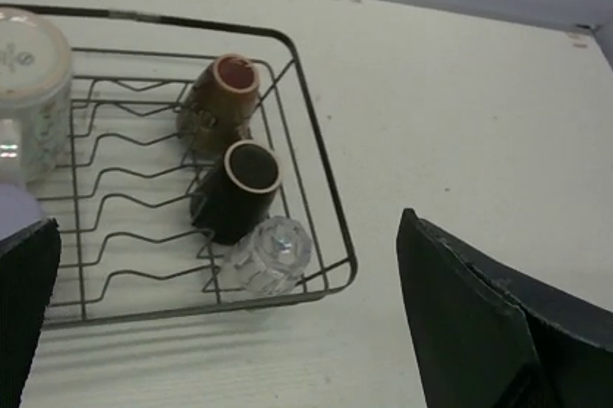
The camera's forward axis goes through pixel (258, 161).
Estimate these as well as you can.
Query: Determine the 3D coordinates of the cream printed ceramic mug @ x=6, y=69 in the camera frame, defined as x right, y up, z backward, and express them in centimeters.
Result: (-16.9, 6.2, -38.2)
